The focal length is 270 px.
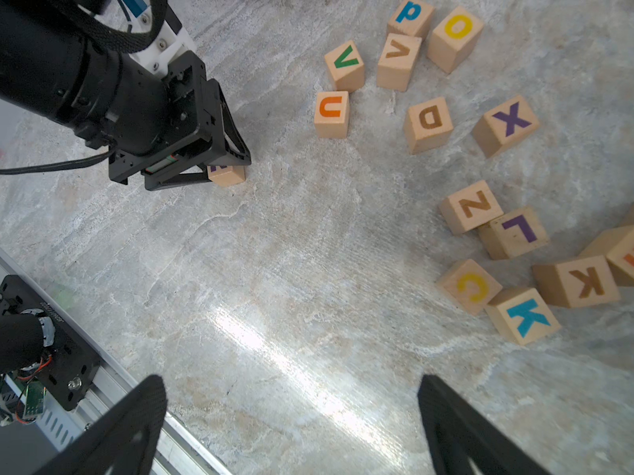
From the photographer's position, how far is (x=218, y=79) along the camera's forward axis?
0.314 meters

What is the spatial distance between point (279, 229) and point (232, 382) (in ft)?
0.512

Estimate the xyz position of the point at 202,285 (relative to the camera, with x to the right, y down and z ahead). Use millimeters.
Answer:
(-130, 51, 289)

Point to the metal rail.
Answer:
[130, 382]

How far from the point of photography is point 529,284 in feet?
0.769

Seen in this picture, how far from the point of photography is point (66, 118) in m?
0.147

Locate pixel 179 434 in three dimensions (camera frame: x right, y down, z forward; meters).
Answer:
(-0.148, 0.198, 0.276)

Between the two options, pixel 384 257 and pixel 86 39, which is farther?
pixel 384 257

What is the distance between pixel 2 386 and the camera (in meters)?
0.307

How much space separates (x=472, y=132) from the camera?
253mm

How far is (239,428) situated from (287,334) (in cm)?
10.2

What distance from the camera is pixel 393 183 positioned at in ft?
0.864

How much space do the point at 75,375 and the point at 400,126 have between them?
452mm

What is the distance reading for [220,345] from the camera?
10.94 inches

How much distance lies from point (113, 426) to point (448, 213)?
246 mm

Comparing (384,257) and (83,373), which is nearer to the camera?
(384,257)

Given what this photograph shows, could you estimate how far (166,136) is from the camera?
185mm

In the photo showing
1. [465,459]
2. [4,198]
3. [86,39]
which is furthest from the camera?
[4,198]
